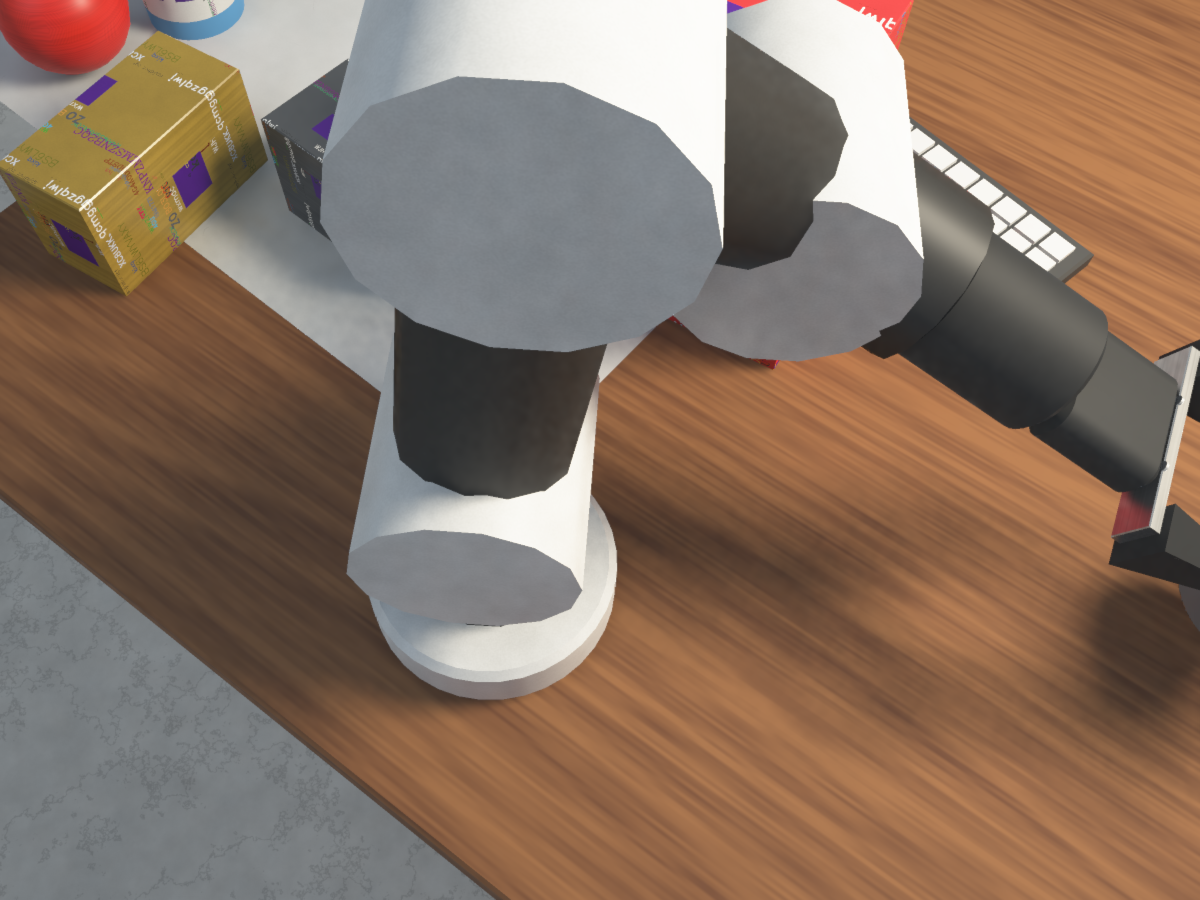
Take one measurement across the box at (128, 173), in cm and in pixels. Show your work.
True span: about 15.2 cm
Opposite edges: (44, 244), (242, 80)
Span in pixels = sqrt((242 - 44)^2 + (244 - 80)^2) = 257 px
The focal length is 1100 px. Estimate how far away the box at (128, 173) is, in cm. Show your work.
Distance from the camera = focal length * true span / span in pixels = 1100 * 15.2 / 257 = 65.1 cm
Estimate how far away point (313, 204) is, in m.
0.663
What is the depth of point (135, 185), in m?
0.622
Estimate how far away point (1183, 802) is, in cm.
52.8
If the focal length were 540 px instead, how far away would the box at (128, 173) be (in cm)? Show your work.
Distance from the camera = focal length * true span / span in pixels = 540 * 15.2 / 257 = 31.9 cm
